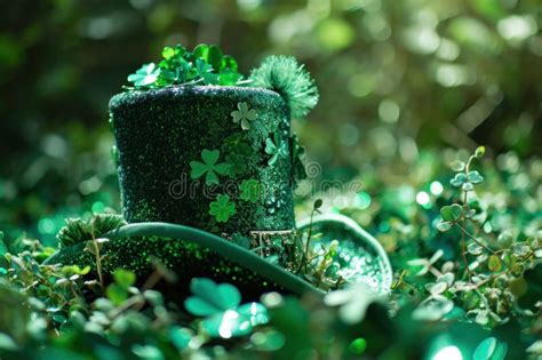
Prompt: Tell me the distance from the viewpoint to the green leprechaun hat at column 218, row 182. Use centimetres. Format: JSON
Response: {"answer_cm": 62.5}

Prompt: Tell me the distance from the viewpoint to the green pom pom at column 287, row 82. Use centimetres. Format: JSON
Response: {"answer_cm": 67.7}

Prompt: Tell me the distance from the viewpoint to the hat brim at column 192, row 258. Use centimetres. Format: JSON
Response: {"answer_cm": 57.1}

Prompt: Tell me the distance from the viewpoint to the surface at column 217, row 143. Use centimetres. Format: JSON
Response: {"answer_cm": 62.6}

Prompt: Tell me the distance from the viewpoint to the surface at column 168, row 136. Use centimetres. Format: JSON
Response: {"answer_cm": 62.3}

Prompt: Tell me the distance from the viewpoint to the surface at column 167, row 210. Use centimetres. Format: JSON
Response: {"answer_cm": 62.5}

